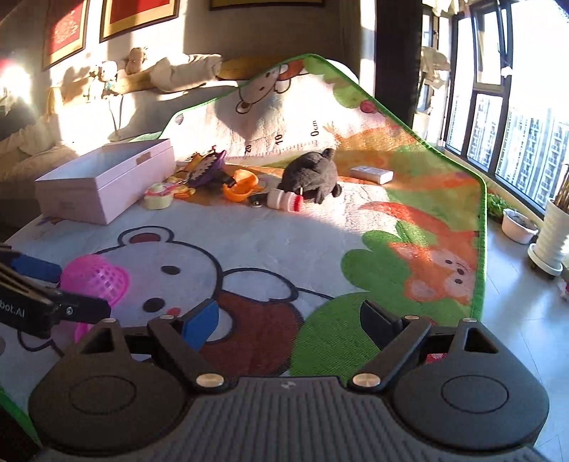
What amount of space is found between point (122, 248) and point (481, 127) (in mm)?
3454

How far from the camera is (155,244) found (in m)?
0.268

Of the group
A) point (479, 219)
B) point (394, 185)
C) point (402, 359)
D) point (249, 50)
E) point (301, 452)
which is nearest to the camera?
point (301, 452)

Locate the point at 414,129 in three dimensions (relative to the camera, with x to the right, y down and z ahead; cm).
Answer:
(68.1, -59.6, 123.6)

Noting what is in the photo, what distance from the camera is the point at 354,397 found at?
5.0 cm

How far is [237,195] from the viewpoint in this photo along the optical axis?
34.8 centimetres

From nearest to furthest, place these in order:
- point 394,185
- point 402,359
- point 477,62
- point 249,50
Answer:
point 402,359
point 394,185
point 249,50
point 477,62

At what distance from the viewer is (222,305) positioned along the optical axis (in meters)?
0.205

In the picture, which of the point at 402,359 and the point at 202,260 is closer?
the point at 402,359

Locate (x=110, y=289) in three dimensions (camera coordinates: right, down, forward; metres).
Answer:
(-0.148, 0.042, 0.181)

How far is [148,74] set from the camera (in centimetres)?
115.8

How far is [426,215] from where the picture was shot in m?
0.369

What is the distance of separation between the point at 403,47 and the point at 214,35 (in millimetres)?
1064

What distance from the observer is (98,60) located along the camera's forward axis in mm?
1232

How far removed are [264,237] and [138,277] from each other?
0.141m

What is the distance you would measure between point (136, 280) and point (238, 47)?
1523mm

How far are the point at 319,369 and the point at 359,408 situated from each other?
125 millimetres

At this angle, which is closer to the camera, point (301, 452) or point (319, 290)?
point (301, 452)

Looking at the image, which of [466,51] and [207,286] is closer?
[207,286]

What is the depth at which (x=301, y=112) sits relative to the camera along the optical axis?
2.133 ft

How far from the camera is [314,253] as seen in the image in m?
0.273

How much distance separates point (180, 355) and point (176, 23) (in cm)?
188.6

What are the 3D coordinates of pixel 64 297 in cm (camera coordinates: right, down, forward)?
(-13.1, 3.4, 11.0)
